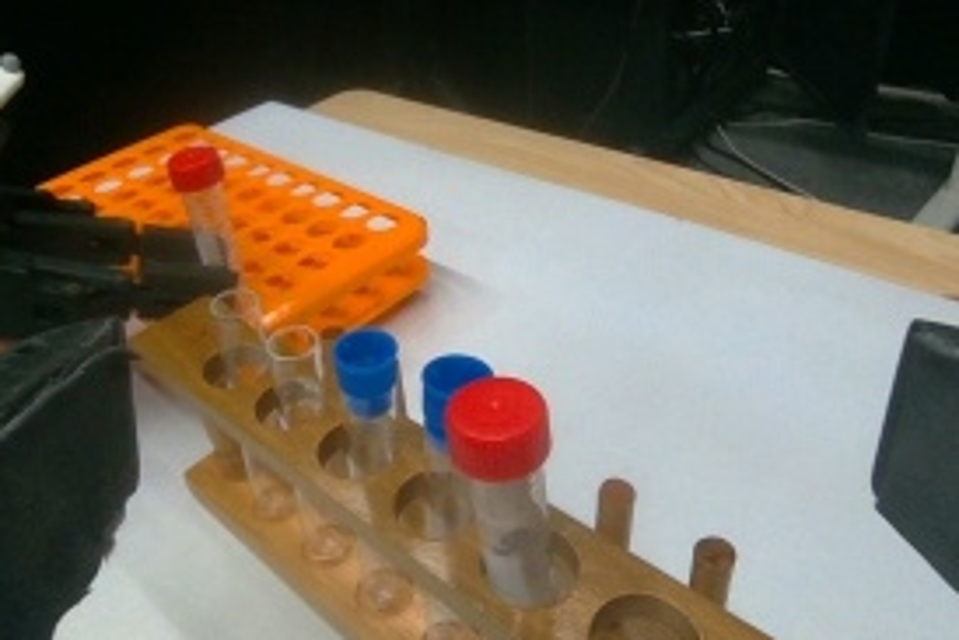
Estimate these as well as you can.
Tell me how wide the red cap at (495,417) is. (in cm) I'd say 1.9 cm.
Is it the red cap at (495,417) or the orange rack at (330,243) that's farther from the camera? The orange rack, by depth.
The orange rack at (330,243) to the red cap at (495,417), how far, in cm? Straight line: 24.2 cm.
